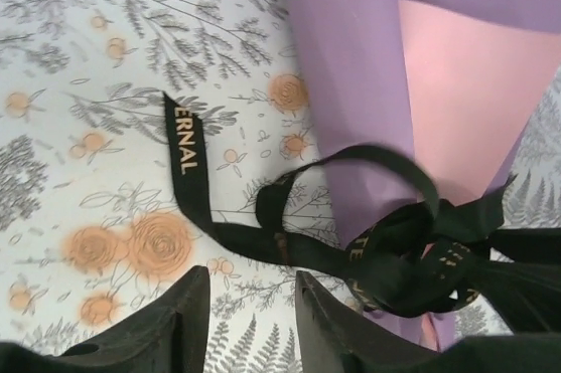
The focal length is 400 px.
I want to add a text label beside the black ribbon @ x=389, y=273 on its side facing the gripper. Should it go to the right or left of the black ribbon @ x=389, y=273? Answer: Left
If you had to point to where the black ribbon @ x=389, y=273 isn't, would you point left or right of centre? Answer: Left
